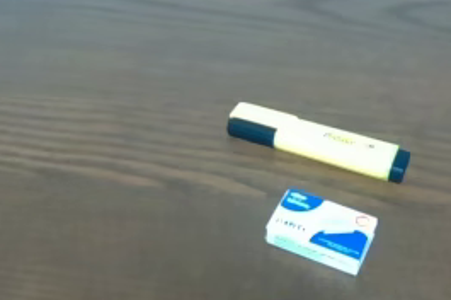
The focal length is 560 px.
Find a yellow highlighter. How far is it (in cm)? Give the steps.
Pixel: (315, 144)
Opposite edges: (228, 116), (405, 166)
Size in pixels = √((405 - 228)² + (166 - 116)²) = 184 px
Actual size ≈ 11.6 cm
Distance = focal length × actual size / size in pixels = 560 × 11.6 / 184 = 35.3 cm
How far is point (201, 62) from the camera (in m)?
0.43
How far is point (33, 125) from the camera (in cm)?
36.4
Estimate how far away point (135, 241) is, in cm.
29.6
